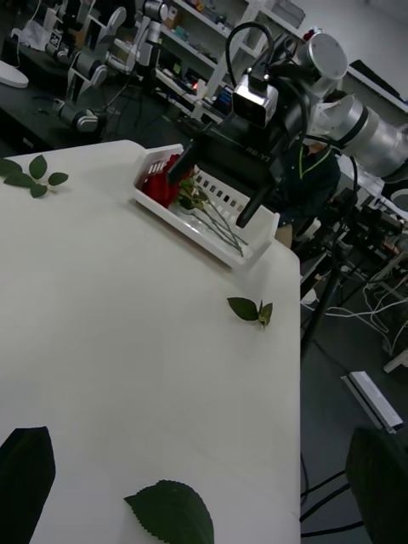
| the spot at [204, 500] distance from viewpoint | 14.4 in. |
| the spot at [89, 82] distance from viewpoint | 82.5 in. |
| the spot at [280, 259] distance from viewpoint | 41.3 in. |
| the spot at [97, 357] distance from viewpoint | 17.1 in. |
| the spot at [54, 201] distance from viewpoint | 25.4 in. |
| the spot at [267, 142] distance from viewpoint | 15.3 in. |
